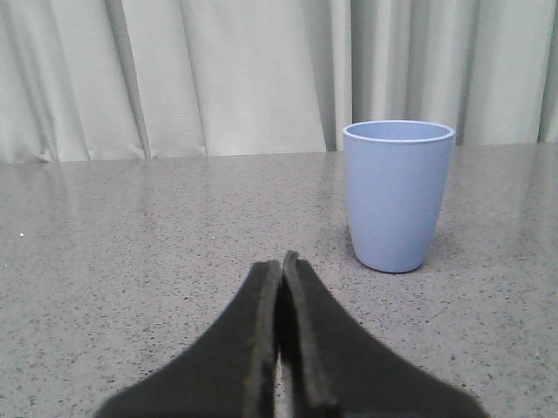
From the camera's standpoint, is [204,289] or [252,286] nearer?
[252,286]

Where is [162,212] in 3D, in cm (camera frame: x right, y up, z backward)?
(-12.5, -2.5, -45.8)

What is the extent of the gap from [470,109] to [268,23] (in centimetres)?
37.1

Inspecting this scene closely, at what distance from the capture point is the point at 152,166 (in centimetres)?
63.6

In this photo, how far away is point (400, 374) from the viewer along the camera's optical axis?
6.6 centimetres

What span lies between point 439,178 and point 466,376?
0.129m

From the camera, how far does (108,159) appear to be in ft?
2.229

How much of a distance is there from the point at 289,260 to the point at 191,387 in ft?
0.197

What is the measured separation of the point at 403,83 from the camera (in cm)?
70.1

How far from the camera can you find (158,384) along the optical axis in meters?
0.063

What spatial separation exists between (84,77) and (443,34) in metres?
0.542

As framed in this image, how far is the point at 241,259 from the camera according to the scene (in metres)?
0.353

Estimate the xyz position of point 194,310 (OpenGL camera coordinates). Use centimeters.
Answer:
(-5.7, -8.1, -28.7)

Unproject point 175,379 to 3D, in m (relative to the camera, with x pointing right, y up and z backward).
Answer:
(-0.016, -0.028, -0.064)

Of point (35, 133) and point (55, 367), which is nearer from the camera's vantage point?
point (55, 367)

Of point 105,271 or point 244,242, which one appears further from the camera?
point 244,242

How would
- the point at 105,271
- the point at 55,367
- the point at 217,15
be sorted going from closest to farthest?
the point at 55,367 < the point at 105,271 < the point at 217,15

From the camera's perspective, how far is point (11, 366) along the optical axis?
24.0 centimetres

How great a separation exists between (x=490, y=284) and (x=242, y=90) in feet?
1.529

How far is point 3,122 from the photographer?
0.656 metres

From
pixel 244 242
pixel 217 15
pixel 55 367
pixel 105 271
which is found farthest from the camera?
pixel 217 15

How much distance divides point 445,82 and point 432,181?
0.450m

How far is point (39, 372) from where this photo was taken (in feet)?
0.772
